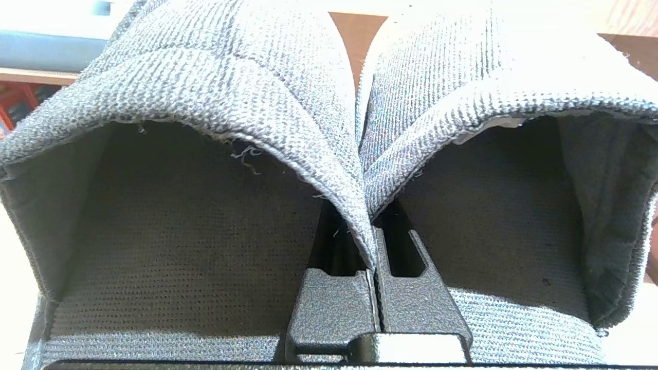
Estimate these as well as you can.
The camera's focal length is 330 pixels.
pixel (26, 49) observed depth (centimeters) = 69.8
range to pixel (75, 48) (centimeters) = 69.4
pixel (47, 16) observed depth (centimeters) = 71.3
